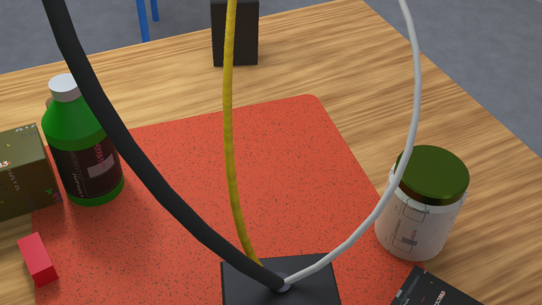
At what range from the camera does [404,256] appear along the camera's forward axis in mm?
563

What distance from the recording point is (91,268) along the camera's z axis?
21.71 inches

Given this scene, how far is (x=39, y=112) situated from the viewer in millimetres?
717

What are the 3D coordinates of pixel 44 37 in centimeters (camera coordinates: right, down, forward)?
(-91.7, -46.4, 213.1)

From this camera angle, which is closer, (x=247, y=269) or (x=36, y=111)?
(x=247, y=269)

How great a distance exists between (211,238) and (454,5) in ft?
7.847

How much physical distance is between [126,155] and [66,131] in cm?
26.4

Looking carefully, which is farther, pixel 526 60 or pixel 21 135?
pixel 526 60

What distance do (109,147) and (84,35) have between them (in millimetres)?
1752

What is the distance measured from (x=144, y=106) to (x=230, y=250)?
431 mm

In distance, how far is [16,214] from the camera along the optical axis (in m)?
0.590

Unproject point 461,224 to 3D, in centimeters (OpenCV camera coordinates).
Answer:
(22.2, 8.3, 61.1)

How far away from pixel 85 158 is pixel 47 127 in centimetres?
4.9

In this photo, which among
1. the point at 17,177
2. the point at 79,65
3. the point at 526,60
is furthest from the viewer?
the point at 526,60

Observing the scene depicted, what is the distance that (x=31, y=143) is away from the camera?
572mm

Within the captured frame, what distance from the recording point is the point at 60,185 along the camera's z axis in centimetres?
62.8

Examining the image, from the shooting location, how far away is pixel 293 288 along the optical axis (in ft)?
1.326

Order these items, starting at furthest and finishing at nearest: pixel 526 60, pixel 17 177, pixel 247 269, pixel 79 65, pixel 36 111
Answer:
pixel 526 60 > pixel 36 111 > pixel 17 177 > pixel 247 269 > pixel 79 65

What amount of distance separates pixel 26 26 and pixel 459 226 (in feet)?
6.845

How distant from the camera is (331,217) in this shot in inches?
24.02

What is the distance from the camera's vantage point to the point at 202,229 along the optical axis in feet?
1.088

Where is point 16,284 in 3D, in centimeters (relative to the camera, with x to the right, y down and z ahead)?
(-26.0, 13.4, 53.6)
